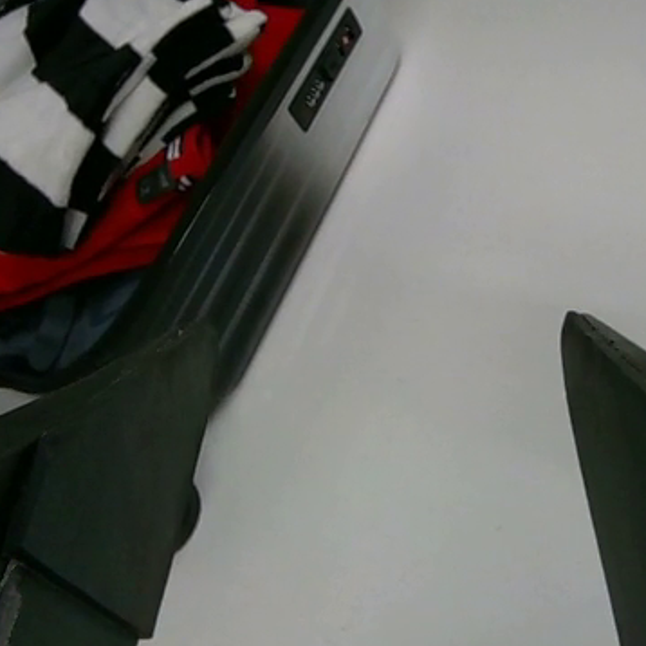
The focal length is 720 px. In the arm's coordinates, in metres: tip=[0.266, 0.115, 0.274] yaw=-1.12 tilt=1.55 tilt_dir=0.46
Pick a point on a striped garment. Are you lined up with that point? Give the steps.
Striped garment: pixel (85, 89)
Where the gripper would land if lowered straight down: (610, 590)
Error right in the image ≈ -0.253 m
Error up in the image ≈ 0.283 m
Image right, in the arm's axes = (cos(yaw), sin(yaw)) = (cos(-1.12), sin(-1.12)) = (0.436, -0.900)
Image up, in the arm's axes = (-sin(yaw), cos(yaw)) = (0.900, 0.436)
Move = error right · image right + error up · image up = -0.253 · (0.436, -0.900) + 0.283 · (0.900, 0.436) = (0.144, 0.351) m
New position = tip + move = (0.266, 0.115) + (0.144, 0.351) = (0.410, 0.466) m
Distance to move = √(0.144² + 0.351²) = 0.379 m
Lined up (within 0.02 m)? 0.379 ≥ 0.02, so no
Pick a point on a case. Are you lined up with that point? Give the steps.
Case: pixel (302, 161)
Where the gripper would land if lowered straight down: (610, 590)
Error right in the image ≈ -0.151 m
Error up in the image ≈ 0.271 m
Image right, in the arm's axes = (cos(yaw), sin(yaw)) = (cos(-1.12), sin(-1.12)) = (0.436, -0.900)
Image up, in the arm's axes = (-sin(yaw), cos(yaw)) = (0.900, 0.436)
Move = error right · image right + error up · image up = -0.151 · (0.436, -0.900) + 0.271 · (0.900, 0.436) = (0.178, 0.254) m
New position = tip + move = (0.266, 0.115) + (0.178, 0.254) = (0.444, 0.369) m
Distance to move = √(0.178² + 0.254²) = 0.310 m
Lined up (within 0.02 m)? 0.310 ≥ 0.02, so no
